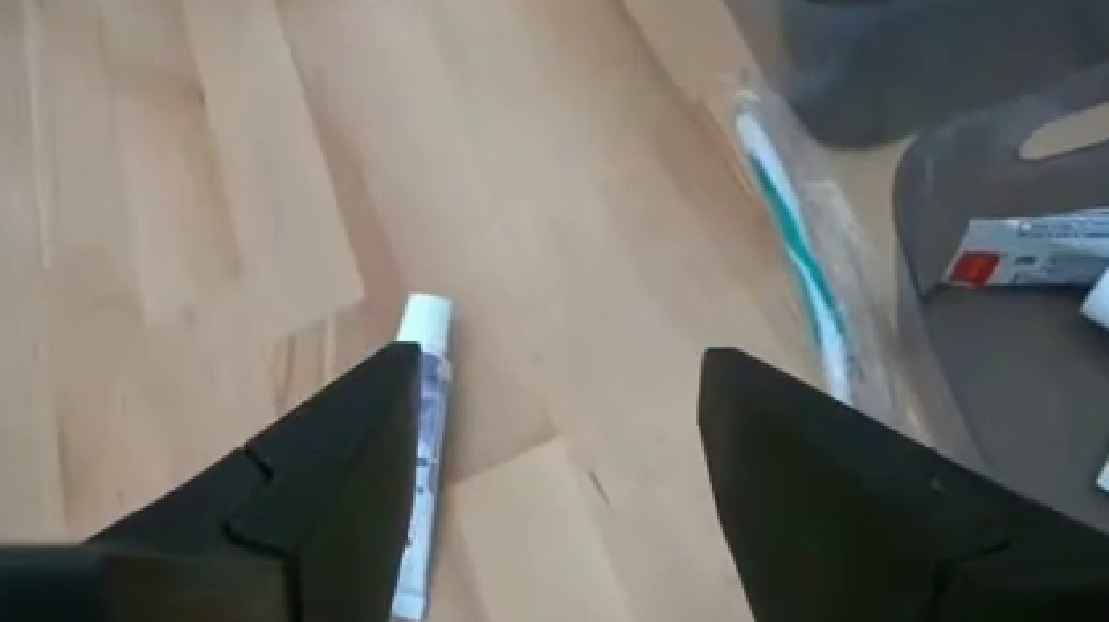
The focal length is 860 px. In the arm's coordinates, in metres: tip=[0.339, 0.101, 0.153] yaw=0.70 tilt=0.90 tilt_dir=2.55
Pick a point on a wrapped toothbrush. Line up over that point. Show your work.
Wrapped toothbrush: at (790, 226)
Spot straight below the gripper: (716, 551)
Gap right in the image ≈ 0.035 m
Gap up in the image ≈ 0.099 m
Image right, in the arm's axes = (cos(yaw), sin(yaw)) = (cos(0.70), sin(0.70)) = (0.765, 0.644)
Image up, in the arm's axes = (-sin(yaw), cos(yaw)) = (-0.644, 0.765)
Move = gap right × image right + gap up × image up = 0.035 × (0.765, 0.644) + 0.099 × (-0.644, 0.765) = (-0.037, 0.098) m
New position = tip + move = (0.339, 0.101) + (-0.037, 0.098) = (0.302, 0.199) m
Distance to move = √((-0.037)² + 0.098²) = 0.105 m
Lined up already (within 0.02 m)? 0.105 ≥ 0.02, so no
